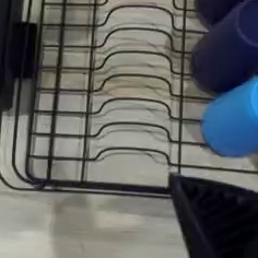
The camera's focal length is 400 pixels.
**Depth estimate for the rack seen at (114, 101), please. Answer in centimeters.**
Approx. 49 cm.

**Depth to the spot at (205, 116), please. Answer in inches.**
Approx. 18 in.

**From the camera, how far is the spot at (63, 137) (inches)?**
Approx. 19 in.

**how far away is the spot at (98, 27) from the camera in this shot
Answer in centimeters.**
Approx. 51 cm.

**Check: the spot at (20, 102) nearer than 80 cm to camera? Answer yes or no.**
Yes.

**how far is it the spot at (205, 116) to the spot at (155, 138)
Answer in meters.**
Approx. 0.06 m.

